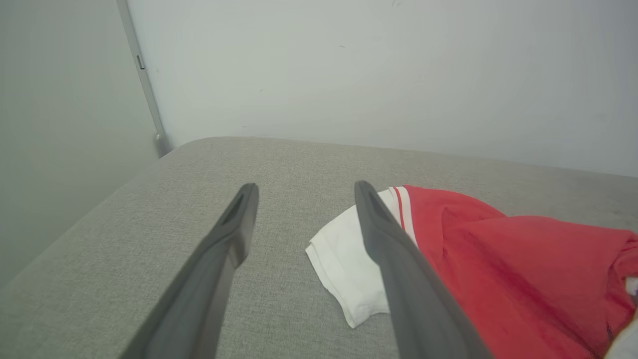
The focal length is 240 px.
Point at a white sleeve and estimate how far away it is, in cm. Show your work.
Location: (349, 273)
Opposite edges: (328, 224), (369, 316)
Size in the image = sqrt((369 - 328)^2 + (316 - 224)^2) = 101 px
Physical size ≈ 8.9 cm
Distance from the camera = focal length * physical size / size in the image = 240 * 8.9 / 101 = 21.1 cm
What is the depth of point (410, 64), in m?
0.568
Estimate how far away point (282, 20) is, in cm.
56.1
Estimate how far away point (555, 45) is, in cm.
50.3
